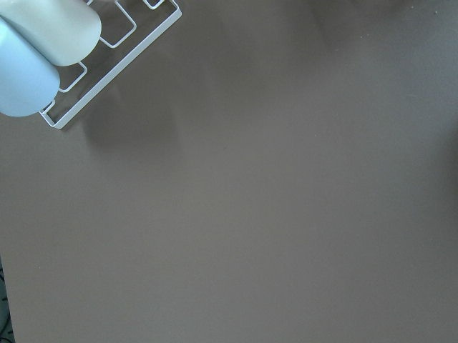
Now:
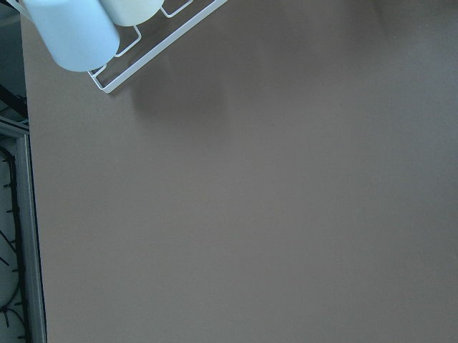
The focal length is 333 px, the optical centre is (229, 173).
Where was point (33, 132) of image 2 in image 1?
out of view
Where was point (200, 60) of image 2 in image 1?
[149, 88]
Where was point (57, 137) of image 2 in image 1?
[13, 177]
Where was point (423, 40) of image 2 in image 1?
[365, 50]
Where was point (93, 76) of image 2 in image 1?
[43, 114]
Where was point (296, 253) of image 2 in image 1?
[259, 274]
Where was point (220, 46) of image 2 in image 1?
[167, 72]
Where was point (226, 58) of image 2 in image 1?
[174, 83]
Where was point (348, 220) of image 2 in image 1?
[307, 236]
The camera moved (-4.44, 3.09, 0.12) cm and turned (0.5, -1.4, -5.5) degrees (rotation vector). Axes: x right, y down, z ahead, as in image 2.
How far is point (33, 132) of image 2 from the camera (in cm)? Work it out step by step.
Match in image 1: out of view, so can't triangulate
Estimated depth ≈ 45.5 cm
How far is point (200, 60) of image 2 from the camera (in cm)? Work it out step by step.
Match in image 1: (149, 88)
Lens distortion: small
Without the rotation = (149, 88) rotated by (-0.5, 1.4, 5.5) degrees = (166, 85)
Disparity in x = 166 - 200 = -34 px
Pixels from centre = 166 - 229 = -63 px
Depth = (focal length · move right - pixels from centre · move ahead) / disparity = (333 · (-4.44) - (-63) · 0.12) / (-34) = (-1478.52 - (-7.56)) / (-34) = -1470.96 / (-34) = 43.3 cm
